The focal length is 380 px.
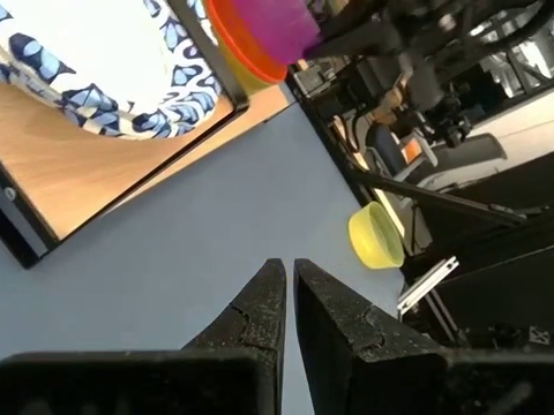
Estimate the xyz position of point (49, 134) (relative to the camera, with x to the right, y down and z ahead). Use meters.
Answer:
(-0.136, -0.044, 0.214)

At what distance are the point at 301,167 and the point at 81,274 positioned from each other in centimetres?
40.9

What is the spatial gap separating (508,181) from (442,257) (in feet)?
13.43

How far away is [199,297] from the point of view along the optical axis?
323 mm

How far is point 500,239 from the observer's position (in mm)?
705

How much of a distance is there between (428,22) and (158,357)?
358mm

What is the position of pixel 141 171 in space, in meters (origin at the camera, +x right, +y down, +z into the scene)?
(-0.097, -0.026, 0.262)

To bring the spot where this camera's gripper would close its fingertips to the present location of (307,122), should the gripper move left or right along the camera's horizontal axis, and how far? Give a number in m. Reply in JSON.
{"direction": "right", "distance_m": 0.052}

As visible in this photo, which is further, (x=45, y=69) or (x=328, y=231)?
(x=328, y=231)

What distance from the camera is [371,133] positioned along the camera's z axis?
101.00 inches

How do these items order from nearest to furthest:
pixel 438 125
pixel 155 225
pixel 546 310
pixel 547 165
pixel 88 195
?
pixel 88 195, pixel 155 225, pixel 438 125, pixel 546 310, pixel 547 165

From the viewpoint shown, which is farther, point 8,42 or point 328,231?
point 328,231

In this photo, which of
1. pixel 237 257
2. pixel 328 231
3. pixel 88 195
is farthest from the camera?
pixel 328 231

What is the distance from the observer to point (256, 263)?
409 millimetres

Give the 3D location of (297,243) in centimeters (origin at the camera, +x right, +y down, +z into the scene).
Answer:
(2.6, 4.8, 49.5)

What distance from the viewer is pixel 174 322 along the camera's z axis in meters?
0.29

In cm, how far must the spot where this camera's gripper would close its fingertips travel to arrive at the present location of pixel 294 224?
40.1

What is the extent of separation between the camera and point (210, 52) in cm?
12.2

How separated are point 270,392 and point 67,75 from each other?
0.18 m

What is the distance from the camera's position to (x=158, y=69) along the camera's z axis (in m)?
0.28

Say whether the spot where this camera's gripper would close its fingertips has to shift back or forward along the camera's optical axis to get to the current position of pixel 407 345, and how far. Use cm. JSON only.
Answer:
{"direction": "back", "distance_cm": 4.9}

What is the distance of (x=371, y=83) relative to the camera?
0.65 meters

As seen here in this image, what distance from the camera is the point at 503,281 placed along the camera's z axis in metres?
2.93

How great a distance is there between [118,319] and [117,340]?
0.01 meters

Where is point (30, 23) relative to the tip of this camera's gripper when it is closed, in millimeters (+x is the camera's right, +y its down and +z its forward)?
(-113, -102, 48)

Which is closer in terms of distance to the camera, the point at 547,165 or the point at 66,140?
the point at 66,140

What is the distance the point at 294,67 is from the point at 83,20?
55.4cm
